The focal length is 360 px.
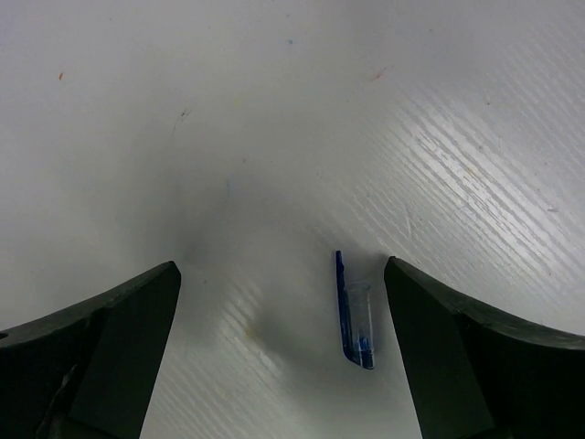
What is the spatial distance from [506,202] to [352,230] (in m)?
0.062

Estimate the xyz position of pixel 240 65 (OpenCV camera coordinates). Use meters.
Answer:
(-0.022, -0.064, 0.147)

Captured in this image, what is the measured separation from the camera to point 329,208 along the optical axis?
0.489ft

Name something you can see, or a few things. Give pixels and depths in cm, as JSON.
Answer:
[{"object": "blue clip", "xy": [355, 315], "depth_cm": 15.2}]

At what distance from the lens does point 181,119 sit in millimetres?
151

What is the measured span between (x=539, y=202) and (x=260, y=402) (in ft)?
0.471

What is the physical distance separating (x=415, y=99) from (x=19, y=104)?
0.169 m

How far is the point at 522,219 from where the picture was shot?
0.467 ft

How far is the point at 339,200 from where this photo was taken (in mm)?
148

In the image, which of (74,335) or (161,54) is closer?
(74,335)

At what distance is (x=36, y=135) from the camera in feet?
0.517

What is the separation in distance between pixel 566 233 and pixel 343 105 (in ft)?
0.335

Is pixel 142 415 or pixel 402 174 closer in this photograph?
pixel 142 415

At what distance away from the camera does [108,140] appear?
0.508 feet

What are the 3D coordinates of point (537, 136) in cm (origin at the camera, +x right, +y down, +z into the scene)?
(9.4, -3.3, 13.9)

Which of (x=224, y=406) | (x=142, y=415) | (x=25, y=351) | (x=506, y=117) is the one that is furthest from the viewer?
(x=224, y=406)

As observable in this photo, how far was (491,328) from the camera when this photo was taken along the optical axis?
0.077 m

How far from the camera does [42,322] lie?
87 millimetres
